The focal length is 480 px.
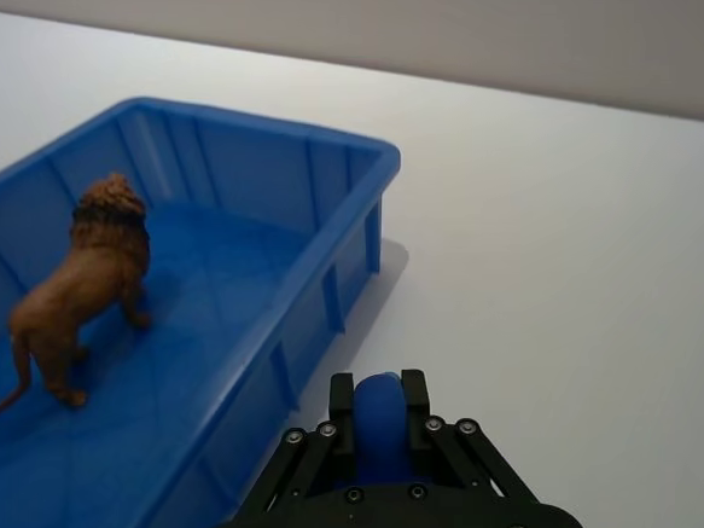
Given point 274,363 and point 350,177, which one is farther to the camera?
point 350,177

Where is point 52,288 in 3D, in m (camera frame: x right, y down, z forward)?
(-0.124, 0.010, 0.199)

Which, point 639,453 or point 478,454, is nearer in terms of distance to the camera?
point 478,454

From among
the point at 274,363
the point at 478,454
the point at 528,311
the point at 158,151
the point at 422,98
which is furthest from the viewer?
the point at 422,98

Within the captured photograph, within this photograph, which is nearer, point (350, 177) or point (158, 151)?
point (350, 177)

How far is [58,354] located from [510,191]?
0.926 feet

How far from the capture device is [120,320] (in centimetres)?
25.2

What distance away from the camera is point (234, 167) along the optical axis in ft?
0.93

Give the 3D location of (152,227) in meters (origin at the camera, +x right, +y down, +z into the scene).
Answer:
(-0.127, -0.023, 0.306)

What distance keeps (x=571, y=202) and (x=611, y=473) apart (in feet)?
0.61

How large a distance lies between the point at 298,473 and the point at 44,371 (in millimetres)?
134

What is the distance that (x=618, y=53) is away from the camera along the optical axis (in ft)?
1.26

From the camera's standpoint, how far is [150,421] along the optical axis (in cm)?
21.3

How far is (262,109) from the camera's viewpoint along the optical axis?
428 millimetres

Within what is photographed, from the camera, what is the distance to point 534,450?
204 millimetres

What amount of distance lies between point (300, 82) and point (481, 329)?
0.32 meters

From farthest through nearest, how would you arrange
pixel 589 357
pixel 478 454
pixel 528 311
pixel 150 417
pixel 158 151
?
pixel 158 151 → pixel 528 311 → pixel 589 357 → pixel 150 417 → pixel 478 454

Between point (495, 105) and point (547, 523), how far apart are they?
14.84 inches

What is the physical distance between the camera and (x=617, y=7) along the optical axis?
0.36 m

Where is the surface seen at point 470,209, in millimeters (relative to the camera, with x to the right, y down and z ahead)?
(80, -37, 319)

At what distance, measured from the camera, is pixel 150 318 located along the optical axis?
253 mm

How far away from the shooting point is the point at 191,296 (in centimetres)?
26.4

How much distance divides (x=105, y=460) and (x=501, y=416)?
173mm
